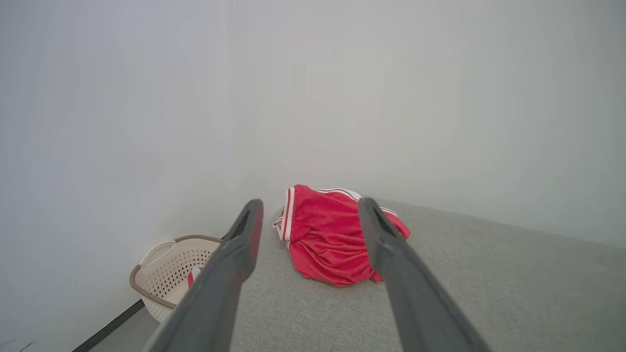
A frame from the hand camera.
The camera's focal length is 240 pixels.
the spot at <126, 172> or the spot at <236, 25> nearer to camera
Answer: The spot at <126, 172>.
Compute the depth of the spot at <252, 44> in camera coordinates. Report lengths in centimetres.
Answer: 69.8 cm.
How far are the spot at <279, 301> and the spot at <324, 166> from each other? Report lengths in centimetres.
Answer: 49.5 cm.
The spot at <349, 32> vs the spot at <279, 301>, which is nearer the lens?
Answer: The spot at <279, 301>.
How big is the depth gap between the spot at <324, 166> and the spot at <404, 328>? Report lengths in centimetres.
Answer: 68.3 cm.
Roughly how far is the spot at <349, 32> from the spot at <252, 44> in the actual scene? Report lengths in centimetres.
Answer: 29.0 cm.
